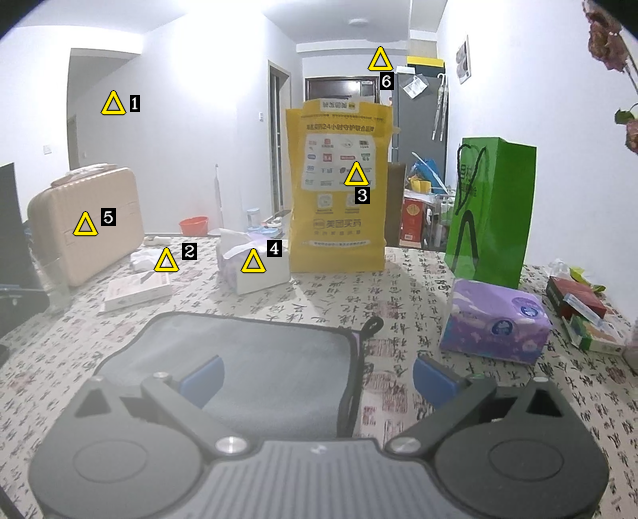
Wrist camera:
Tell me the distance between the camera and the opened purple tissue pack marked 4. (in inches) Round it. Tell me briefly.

18 inches from the camera.

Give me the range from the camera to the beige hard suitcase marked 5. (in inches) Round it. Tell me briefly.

19 inches.

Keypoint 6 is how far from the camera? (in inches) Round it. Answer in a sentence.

The depth is 133 inches.

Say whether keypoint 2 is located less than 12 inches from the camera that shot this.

nope

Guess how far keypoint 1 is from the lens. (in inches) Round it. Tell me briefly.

Roughly 93 inches.

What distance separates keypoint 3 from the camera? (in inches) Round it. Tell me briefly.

Roughly 17 inches from the viewpoint.

